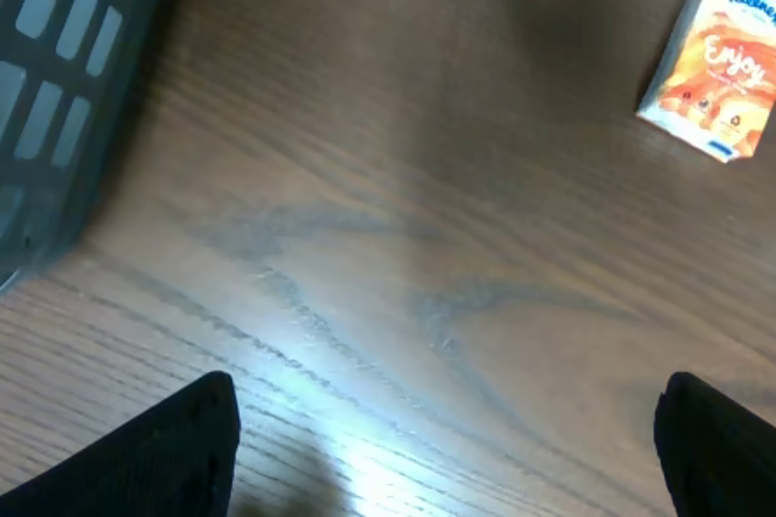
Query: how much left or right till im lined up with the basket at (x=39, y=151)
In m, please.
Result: 0.137 m left, approximately.
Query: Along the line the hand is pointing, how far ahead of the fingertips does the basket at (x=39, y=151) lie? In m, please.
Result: 0.108 m from the fingertips.
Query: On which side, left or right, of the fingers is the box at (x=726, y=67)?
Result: Right, that's it.
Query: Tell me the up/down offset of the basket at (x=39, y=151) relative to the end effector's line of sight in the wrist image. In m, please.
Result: I'd say 0.004 m up.
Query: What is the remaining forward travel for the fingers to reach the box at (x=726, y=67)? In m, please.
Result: 0.180 m along the approach axis.
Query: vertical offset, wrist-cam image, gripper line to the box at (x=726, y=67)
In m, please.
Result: 0.017 m up.
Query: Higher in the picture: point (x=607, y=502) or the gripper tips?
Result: The gripper tips are higher in the picture.
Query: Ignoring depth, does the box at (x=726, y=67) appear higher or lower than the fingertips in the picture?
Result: The box at (x=726, y=67) is higher in the picture.
